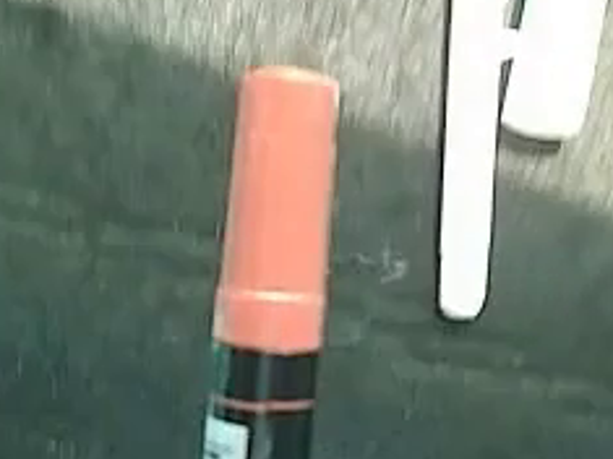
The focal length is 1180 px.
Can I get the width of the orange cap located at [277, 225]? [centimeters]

1.2 cm

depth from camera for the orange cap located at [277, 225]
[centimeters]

13.6 cm

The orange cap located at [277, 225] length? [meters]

0.033 m

